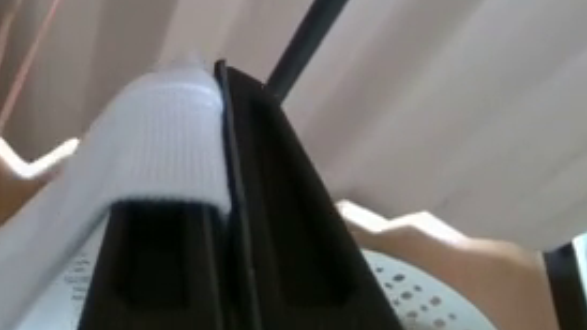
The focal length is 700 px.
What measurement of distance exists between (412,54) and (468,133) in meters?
0.252

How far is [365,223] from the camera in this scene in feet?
5.181

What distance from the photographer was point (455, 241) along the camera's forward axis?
1.673 meters

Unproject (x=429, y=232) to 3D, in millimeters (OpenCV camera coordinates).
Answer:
(288, 146, 1645)

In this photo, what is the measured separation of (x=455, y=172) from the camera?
4.609ft

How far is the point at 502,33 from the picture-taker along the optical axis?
1053mm

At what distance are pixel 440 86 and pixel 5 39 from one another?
27.10 inches

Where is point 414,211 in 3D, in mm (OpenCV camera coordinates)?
(241, 93, 1541)

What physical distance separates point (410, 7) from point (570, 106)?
1.193 ft

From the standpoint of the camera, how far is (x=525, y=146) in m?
1.327

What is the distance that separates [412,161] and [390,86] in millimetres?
244

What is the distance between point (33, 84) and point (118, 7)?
0.231m

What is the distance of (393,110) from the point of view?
1.210m

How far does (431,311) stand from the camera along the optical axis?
4.127 feet

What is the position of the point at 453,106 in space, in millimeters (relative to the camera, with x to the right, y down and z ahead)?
(252, -99, 1213)

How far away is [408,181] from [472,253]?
341mm

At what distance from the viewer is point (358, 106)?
1.223 m

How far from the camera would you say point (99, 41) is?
3.592ft
